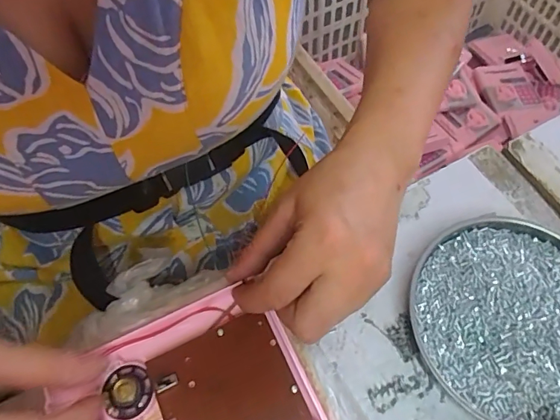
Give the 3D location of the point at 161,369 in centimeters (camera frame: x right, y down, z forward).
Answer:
(-6.8, 9.2, 27.5)

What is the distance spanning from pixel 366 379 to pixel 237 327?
3.63 inches

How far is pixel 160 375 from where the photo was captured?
27.4 centimetres

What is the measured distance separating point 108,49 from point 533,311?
29.6 centimetres

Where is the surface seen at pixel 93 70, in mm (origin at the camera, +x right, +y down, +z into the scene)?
(-85, -64, 211)

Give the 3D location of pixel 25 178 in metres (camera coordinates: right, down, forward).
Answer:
(-0.126, -0.016, 0.234)

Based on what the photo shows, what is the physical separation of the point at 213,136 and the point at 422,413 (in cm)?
21.6

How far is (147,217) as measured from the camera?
34.6cm

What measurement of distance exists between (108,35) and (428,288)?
0.245 m

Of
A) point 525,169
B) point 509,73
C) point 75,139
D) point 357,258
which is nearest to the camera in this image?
point 75,139

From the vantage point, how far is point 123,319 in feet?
0.943

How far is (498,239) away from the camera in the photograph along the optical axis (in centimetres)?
32.4

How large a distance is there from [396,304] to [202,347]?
0.135 m

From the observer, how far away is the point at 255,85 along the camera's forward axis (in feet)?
0.862

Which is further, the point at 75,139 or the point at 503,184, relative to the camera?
the point at 503,184

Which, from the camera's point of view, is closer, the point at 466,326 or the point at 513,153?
the point at 466,326

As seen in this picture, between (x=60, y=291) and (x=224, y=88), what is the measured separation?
0.246 m

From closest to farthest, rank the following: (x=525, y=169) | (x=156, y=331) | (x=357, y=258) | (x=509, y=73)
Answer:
(x=357, y=258) → (x=156, y=331) → (x=525, y=169) → (x=509, y=73)

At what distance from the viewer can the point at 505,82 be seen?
110.9 cm

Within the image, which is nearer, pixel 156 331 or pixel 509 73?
pixel 156 331

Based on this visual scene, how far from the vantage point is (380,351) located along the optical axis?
312 millimetres

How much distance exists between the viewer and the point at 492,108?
1076 mm

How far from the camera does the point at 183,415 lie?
0.866ft
